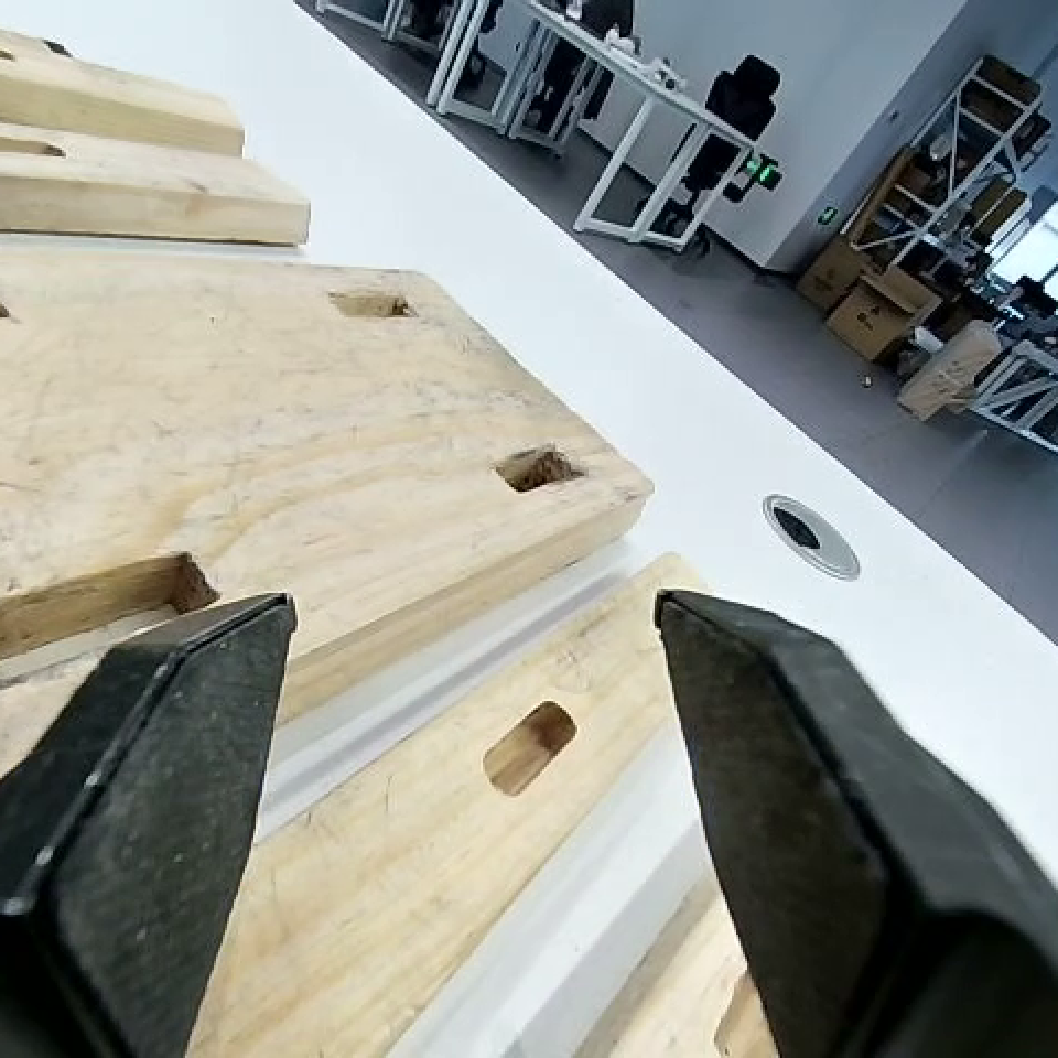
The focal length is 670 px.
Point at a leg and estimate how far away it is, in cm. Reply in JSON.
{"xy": [444, 847], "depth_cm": 12.2}
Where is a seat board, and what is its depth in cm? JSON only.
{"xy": [113, 441], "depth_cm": 14.0}
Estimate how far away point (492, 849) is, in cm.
12.7
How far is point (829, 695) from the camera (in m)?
0.066
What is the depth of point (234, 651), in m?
0.082
